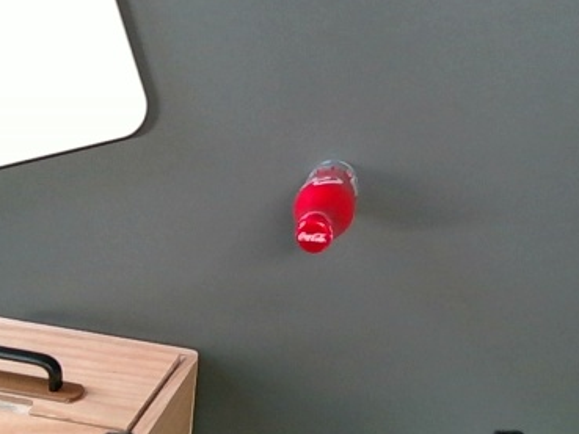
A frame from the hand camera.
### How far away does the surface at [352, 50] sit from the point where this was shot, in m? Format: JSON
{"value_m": 0.578}

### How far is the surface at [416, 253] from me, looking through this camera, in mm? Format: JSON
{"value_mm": 618}

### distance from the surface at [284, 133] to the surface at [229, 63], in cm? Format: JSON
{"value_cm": 8.6}

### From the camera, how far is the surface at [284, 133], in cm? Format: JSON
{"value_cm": 60.8}

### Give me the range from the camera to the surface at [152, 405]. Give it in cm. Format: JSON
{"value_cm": 57.1}

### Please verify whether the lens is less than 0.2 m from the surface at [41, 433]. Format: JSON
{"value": false}

